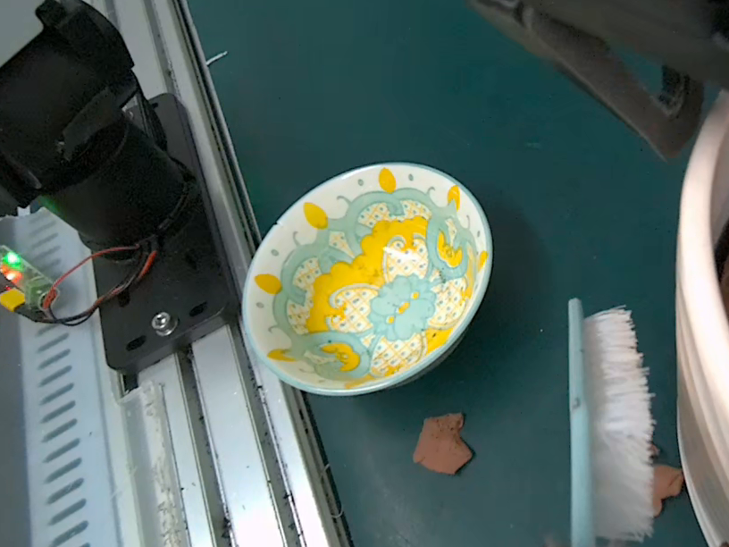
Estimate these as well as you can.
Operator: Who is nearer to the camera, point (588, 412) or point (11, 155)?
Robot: Looks like point (588, 412).
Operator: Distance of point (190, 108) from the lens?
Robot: About 52.2 cm.
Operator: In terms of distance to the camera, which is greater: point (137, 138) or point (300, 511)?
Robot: I think point (137, 138).
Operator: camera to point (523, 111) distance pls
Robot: Its depth is about 41.0 cm.
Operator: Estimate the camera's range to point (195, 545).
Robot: It's roughly 34.5 cm from the lens.
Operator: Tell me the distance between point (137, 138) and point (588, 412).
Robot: That's roughly 36.4 cm.
